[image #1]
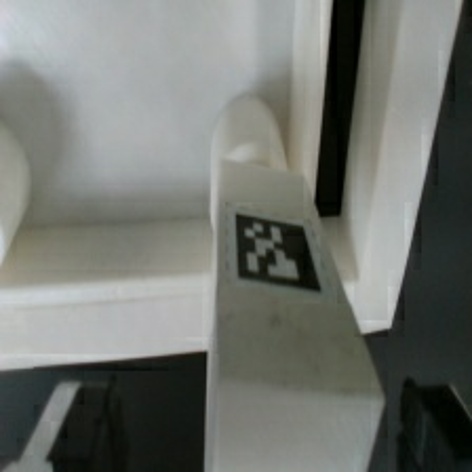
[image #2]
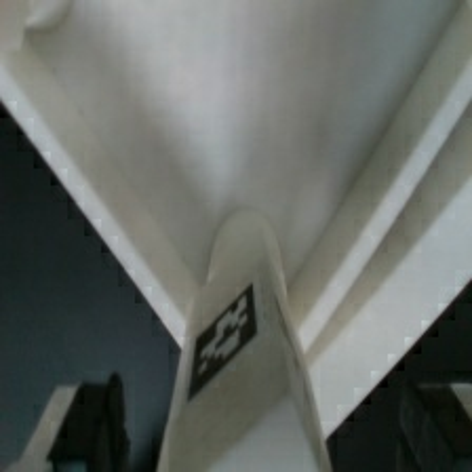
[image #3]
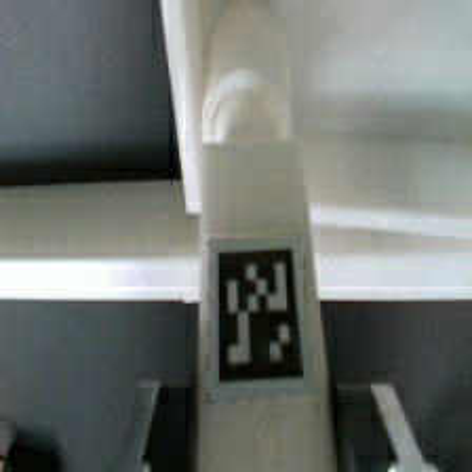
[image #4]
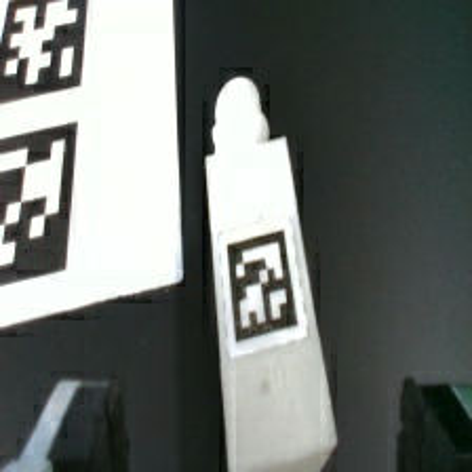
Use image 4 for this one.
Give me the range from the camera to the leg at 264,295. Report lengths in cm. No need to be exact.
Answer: 10
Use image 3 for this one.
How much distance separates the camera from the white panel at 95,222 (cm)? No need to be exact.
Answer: 17
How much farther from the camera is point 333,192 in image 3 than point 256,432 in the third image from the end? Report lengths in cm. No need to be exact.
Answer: 7
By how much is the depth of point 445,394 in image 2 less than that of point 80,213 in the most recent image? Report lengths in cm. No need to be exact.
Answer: 7
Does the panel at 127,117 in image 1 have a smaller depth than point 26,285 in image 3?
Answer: Yes.
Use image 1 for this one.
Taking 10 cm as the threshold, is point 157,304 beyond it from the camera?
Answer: Yes.
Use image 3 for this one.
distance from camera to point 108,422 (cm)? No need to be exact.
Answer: 34
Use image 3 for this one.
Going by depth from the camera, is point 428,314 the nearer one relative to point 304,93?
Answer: No.
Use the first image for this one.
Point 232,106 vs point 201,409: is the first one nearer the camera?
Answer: Yes.
